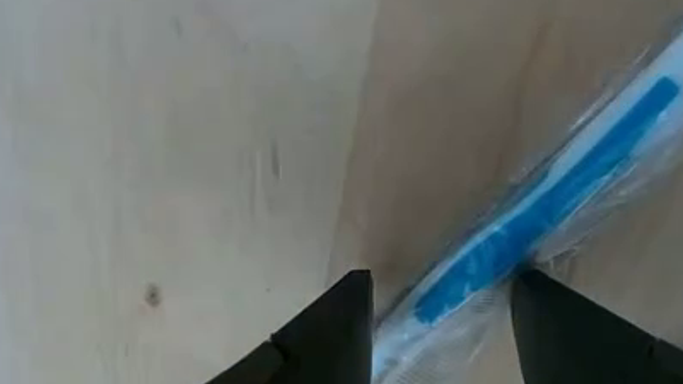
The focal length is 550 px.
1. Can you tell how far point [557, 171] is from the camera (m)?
roughly 0.092 meters
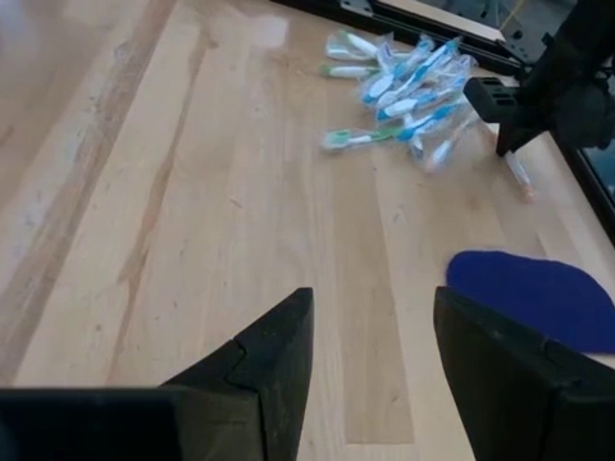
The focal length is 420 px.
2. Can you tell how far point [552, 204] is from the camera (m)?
roughly 0.474 meters
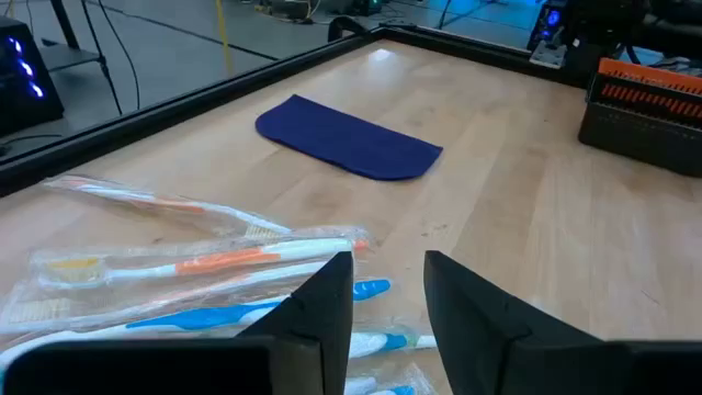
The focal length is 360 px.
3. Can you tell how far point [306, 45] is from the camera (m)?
roughly 3.435 meters
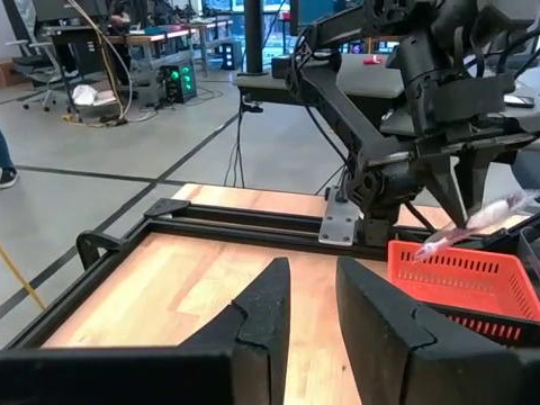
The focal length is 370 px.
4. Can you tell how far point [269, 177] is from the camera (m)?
roughly 2.754 meters
